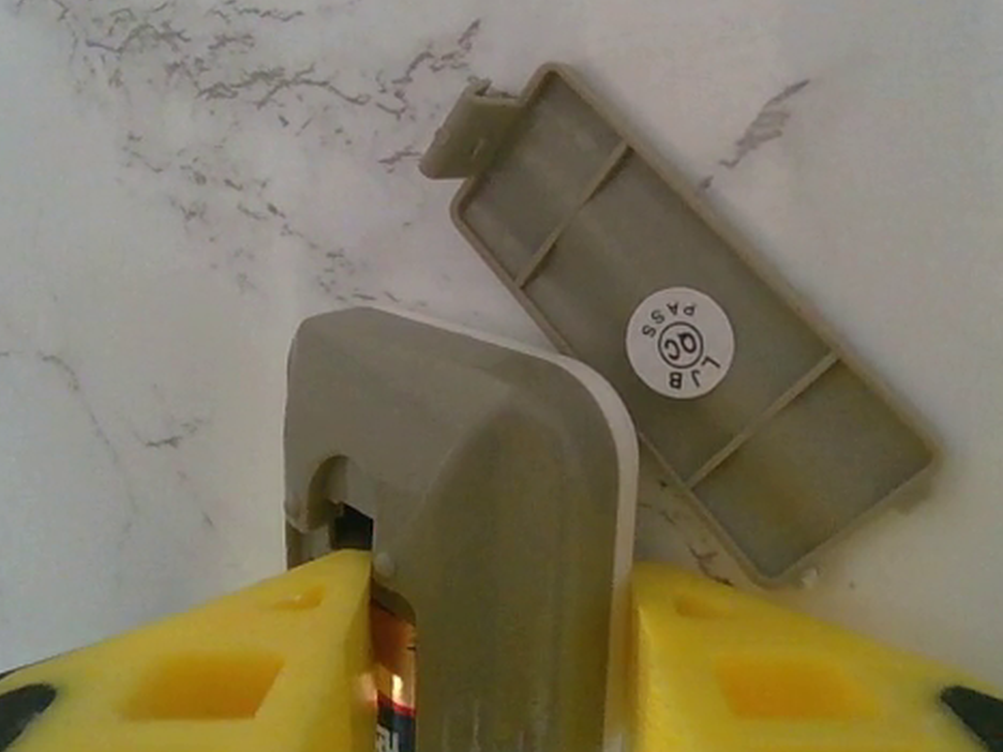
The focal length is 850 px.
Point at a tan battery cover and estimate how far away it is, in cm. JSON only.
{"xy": [691, 335], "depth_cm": 8.6}
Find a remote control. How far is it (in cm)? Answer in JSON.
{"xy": [498, 485], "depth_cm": 7.9}
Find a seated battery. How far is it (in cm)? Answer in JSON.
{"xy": [386, 710], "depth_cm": 9.1}
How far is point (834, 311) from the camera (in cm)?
7.8
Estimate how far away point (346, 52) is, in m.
0.114
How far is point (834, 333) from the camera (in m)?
0.078
